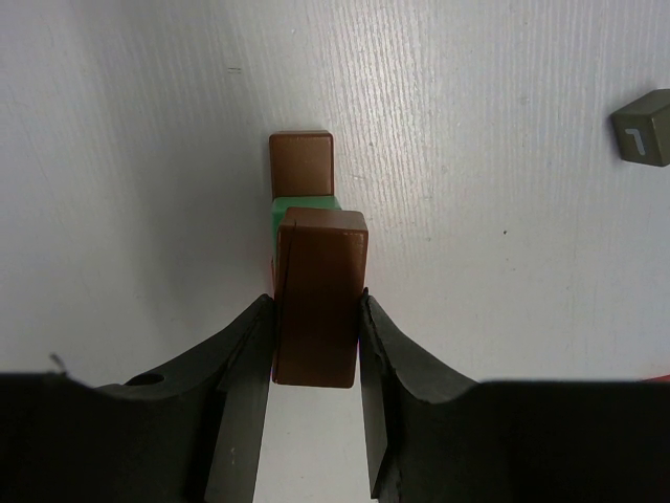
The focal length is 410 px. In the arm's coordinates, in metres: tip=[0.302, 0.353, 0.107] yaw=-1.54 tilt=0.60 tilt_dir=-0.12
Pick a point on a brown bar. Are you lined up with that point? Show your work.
Brown bar: at (319, 299)
Spot straight below the gripper: (317, 303)
Gap right in the image ≈ 0.000 m
Gap up in the image ≈ 0.007 m
Image right, in the arm's axes = (cos(yaw), sin(yaw)) = (cos(-1.54), sin(-1.54)) = (0.031, -1.000)
Image up, in the arm's axes = (-sin(yaw), cos(yaw)) = (1.000, 0.031)
Move = gap right × image right + gap up × image up = 0.000 × (0.031, -1.000) + 0.007 × (1.000, 0.031) = (0.007, 0.000) m
New position = tip + move = (0.302, 0.353) + (0.007, 0.000) = (0.309, 0.353) m
Length of the move = √(0.007² + 0.000²) = 0.007 m
Lined up (within 0.02 m)? 0.007 < 0.02, so yes
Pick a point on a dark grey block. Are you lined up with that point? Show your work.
Dark grey block: at (641, 128)
Spot straight below the gripper: (317, 303)
Gap right in the image ≈ 0.170 m
Gap up in the image ≈ 0.064 m
Image right, in the arm's axes = (cos(yaw), sin(yaw)) = (cos(-1.54), sin(-1.54)) = (0.031, -1.000)
Image up, in the arm's axes = (-sin(yaw), cos(yaw)) = (1.000, 0.031)
Move = gap right × image right + gap up × image up = 0.170 × (0.031, -1.000) + 0.064 × (1.000, 0.031) = (0.069, -0.168) m
New position = tip + move = (0.302, 0.353) + (0.069, -0.168) = (0.371, 0.185) m
Length of the move = √(0.069² + (-0.168)²) = 0.182 m
Lined up (within 0.02 m)? 0.182 ≥ 0.02, so no
